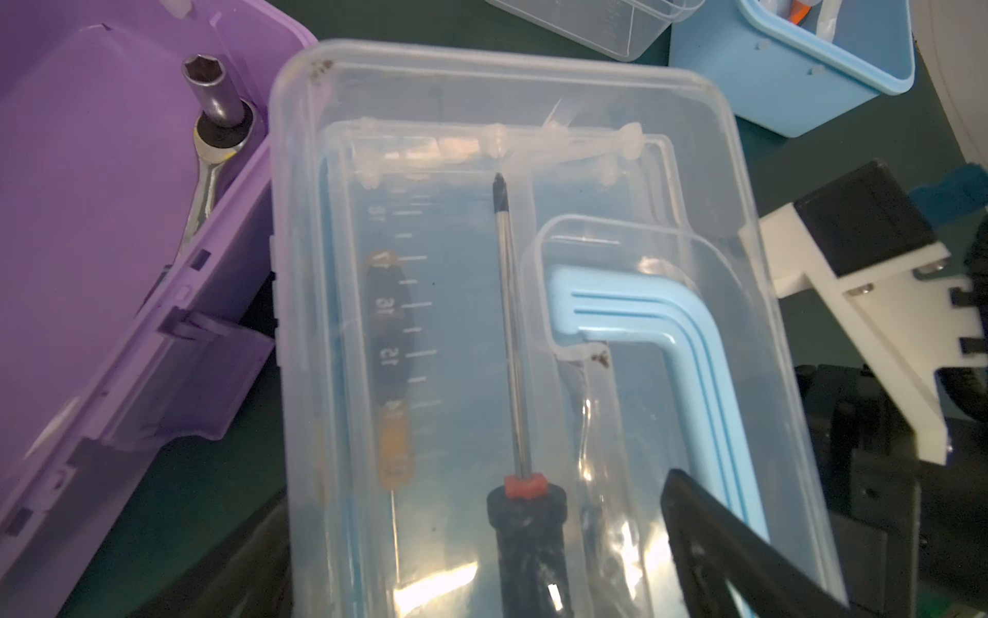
Given the gripper's current pointing direction, how far ahead of the fingertips is the purple toolbox at 121,372? Tell me briefly. Answer: Around 24mm forward.
to point at the purple toolbox at 121,372 how must the gripper move in left right and up down
Answer in a sentence. Answer: Translate 115mm left and 22mm up.
